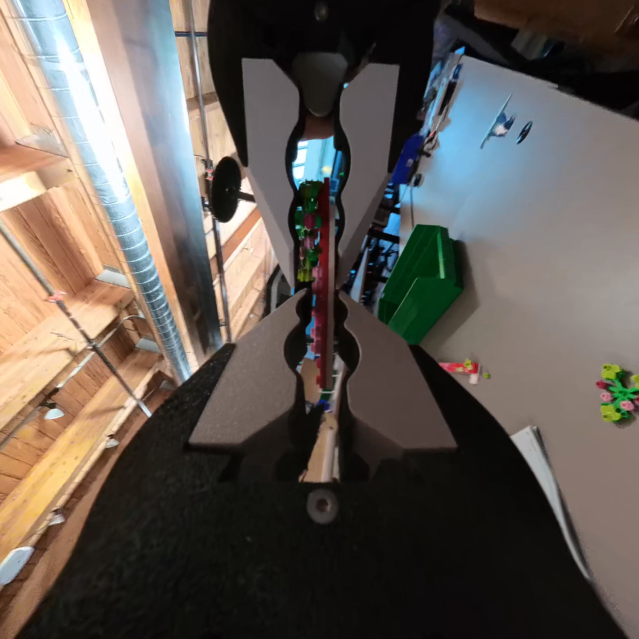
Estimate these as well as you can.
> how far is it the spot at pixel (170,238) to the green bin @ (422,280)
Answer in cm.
283cm
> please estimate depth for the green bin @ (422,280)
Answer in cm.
54cm
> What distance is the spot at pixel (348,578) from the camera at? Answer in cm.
4cm
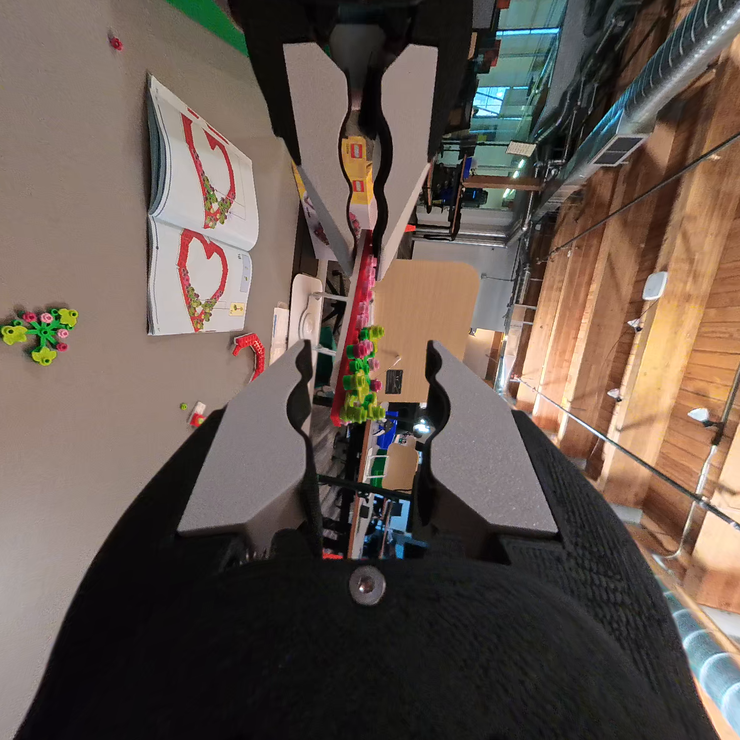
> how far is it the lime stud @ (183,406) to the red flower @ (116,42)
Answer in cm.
36cm
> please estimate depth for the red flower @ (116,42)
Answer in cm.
26cm
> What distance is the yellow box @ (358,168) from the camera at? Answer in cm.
54cm
